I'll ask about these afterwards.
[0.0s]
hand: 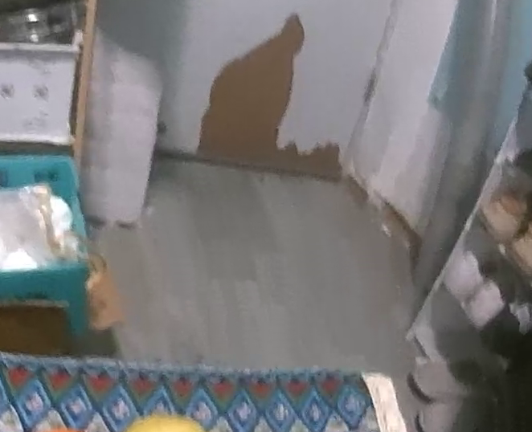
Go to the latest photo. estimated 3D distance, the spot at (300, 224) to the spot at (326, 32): 69 cm
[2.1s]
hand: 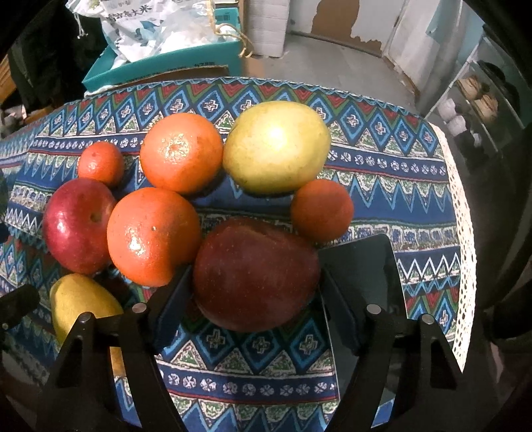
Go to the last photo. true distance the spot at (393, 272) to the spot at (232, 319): 14 cm
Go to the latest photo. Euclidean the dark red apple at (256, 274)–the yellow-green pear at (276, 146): 8 cm
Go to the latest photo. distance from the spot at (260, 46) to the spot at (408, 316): 113 cm
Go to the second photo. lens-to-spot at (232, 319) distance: 9 cm
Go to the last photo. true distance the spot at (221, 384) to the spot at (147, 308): 10 cm
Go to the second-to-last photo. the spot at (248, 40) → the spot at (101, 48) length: 68 cm
